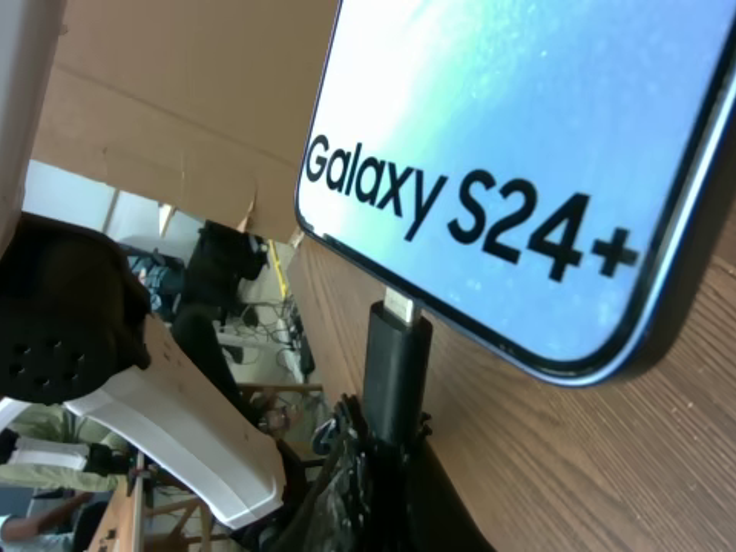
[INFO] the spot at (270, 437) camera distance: 42cm
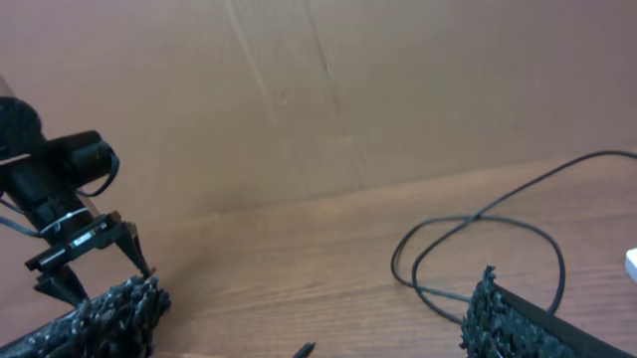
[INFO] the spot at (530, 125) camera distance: 53cm
